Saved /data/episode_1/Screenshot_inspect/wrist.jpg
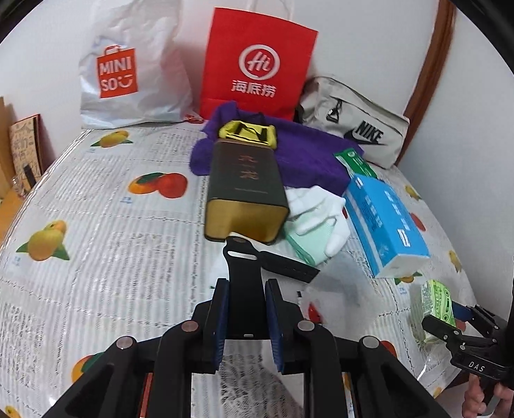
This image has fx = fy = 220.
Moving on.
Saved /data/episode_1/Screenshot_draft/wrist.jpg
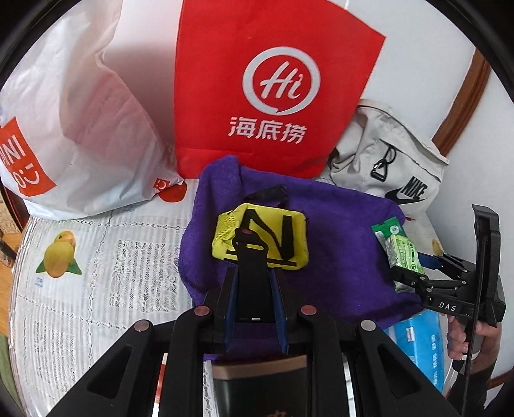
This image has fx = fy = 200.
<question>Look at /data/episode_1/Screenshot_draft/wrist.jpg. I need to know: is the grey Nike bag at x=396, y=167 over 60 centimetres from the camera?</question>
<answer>Nope.</answer>
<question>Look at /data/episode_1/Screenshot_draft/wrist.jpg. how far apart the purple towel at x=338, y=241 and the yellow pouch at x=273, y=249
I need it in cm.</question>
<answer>Just about 11 centimetres.</answer>
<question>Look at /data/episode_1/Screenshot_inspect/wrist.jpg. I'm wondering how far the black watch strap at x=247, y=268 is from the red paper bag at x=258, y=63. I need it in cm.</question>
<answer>approx 44 centimetres</answer>
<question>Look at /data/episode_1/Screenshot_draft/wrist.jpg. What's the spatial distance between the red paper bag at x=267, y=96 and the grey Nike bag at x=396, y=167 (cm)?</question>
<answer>Roughly 25 centimetres.</answer>
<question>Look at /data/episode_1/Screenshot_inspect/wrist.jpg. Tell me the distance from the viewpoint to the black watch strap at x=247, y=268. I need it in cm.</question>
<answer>The depth is 13 centimetres.</answer>
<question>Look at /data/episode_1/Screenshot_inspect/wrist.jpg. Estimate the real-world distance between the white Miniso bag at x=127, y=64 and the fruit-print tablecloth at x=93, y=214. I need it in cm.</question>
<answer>roughly 27 centimetres</answer>
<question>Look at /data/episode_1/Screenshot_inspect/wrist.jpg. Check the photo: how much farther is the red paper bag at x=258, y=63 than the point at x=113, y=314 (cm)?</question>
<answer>About 25 centimetres.</answer>
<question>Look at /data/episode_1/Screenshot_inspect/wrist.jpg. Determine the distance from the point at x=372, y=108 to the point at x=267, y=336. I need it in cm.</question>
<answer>59 centimetres or so.</answer>
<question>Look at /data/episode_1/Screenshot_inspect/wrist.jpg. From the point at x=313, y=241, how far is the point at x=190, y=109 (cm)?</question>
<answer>My estimate is 40 centimetres.</answer>
